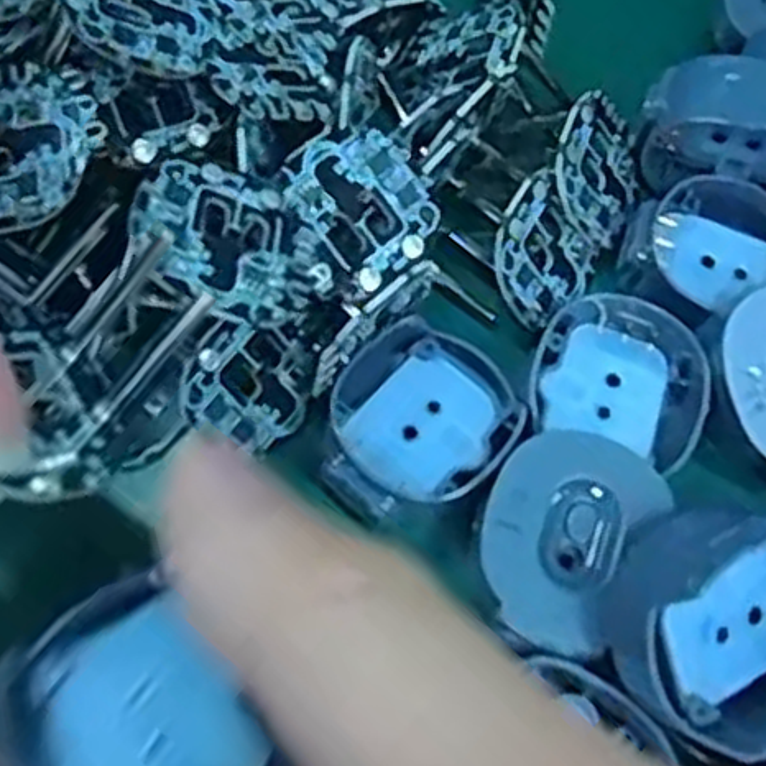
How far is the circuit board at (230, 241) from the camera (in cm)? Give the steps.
Edge pixels: (140, 185), (326, 296)
True span ≈ 2.7 cm
Span in the image = √((326 − 140)² + (296 − 185)²) = 217 px
Focal length ≈ 1070 px
Distance = focal length × true span / span in the image = 1070 × 2.7 / 217 = 13.3 cm
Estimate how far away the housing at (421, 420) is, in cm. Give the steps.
Edge pixels: (477, 349), (353, 511)
True span ≈ 2.9 cm
Span in the image = √((477 − 353)² + (511 − 349)²) = 204 px
Distance = focal length × true span / span in the image = 1070 × 2.9 / 204 = 15.2 cm
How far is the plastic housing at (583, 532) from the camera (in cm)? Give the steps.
Edge pixels: (610, 440), (514, 637)
True span ≈ 2.9 cm
Span in the image = √((610 − 514)² + (637 − 440)²) = 219 px
Distance = focal length × true span / span in the image = 1070 × 2.9 / 219 = 14.2 cm
